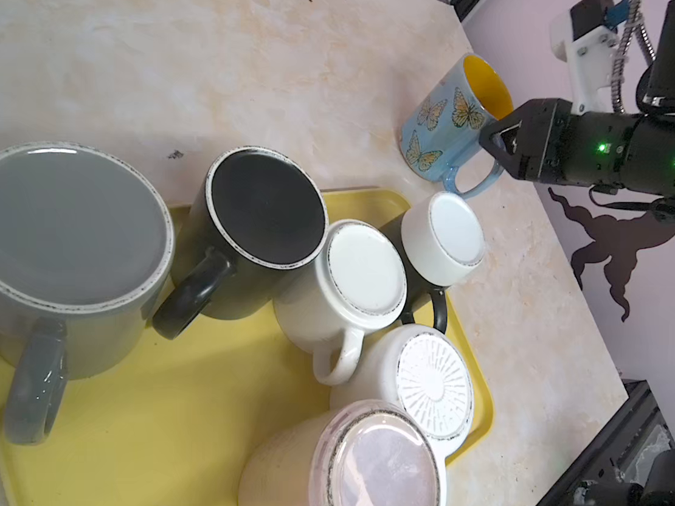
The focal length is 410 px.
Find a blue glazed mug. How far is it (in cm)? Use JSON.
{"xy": [466, 101], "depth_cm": 42.6}
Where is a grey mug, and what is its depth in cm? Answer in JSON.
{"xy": [61, 225], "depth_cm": 17.0}
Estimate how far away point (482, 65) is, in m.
0.469
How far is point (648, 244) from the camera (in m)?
0.660
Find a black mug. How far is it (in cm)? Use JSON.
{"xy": [252, 233], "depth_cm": 23.9}
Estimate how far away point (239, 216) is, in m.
0.238
